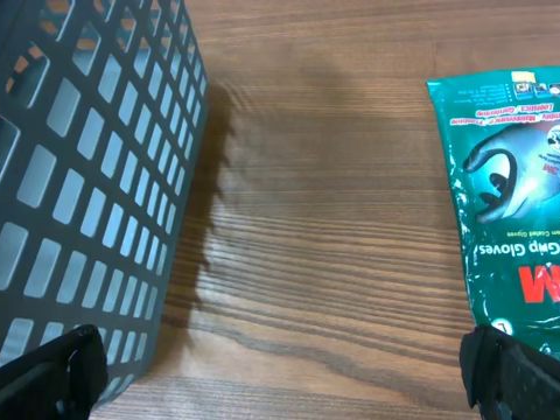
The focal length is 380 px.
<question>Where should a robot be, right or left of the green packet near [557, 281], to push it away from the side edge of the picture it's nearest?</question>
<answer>right</answer>
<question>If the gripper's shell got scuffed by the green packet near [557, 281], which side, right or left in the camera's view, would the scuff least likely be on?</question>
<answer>left</answer>
